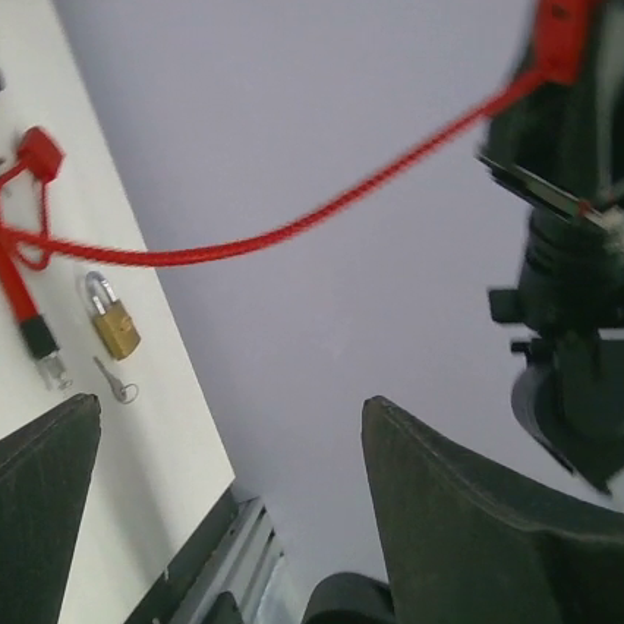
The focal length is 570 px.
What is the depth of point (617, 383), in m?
0.299
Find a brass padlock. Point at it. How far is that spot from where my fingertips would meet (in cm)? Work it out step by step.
Where the fingertips would meet: at (227, 410), depth ≈ 14.9 cm
Brass padlock: at (113, 322), depth ≈ 45.8 cm
Forward = object depth - fingertip depth = 45.8 - 14.9 = 30.9 cm
Right of the fingertips ≈ -10.0 cm
Down from the fingertips ≈ -3.1 cm
Distance = sqrt(forward^2 + right^2 + down^2) = sqrt(30.9^2 + (-10.0)^2 + (-3.1)^2) = 32.6 cm
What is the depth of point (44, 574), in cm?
11.0
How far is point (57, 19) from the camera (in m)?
0.660
